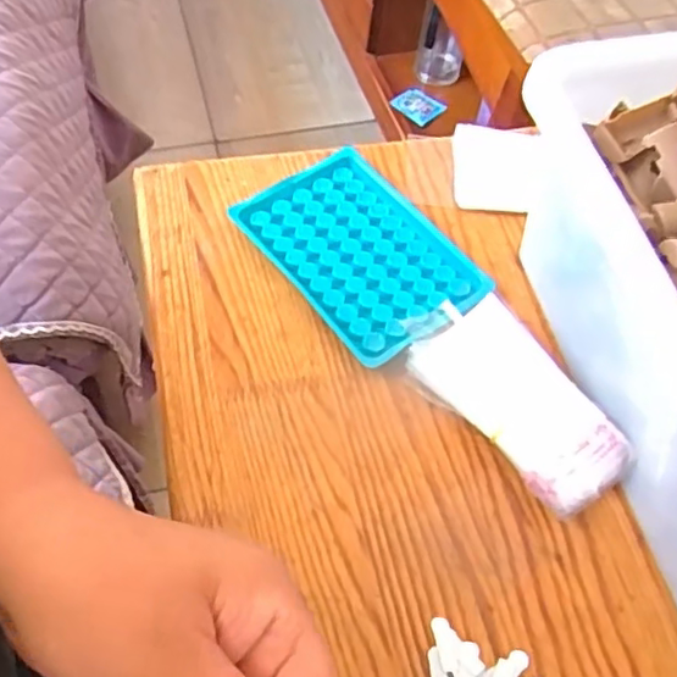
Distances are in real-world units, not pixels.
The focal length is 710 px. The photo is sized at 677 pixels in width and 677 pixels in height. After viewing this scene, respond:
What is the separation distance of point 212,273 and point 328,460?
5.14 inches

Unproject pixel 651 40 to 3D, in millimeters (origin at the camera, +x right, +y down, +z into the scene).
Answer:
(145, -138, 352)

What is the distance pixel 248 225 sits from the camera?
1.371ft

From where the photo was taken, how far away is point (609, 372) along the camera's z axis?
0.35m

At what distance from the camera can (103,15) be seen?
140.4cm

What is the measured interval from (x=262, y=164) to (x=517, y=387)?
0.21 meters

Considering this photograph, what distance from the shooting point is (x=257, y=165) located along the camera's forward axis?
1.476 feet

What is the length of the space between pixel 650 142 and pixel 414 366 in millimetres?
150

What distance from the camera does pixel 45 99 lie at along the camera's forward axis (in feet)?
2.29

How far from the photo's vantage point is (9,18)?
712 millimetres

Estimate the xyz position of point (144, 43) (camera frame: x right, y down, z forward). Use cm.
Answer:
(-38.2, -57.1, 139.6)

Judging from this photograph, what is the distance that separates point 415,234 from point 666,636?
0.795 feet

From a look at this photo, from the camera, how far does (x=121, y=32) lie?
1.40 metres

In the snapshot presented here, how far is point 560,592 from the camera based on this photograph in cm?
32.5

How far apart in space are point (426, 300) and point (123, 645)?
26.1 centimetres

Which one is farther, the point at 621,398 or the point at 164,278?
the point at 164,278

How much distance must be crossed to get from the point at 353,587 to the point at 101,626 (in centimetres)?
15.3

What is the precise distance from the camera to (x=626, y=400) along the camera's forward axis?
34.4 centimetres

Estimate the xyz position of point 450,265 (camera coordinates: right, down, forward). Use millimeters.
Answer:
(63, -41, 417)
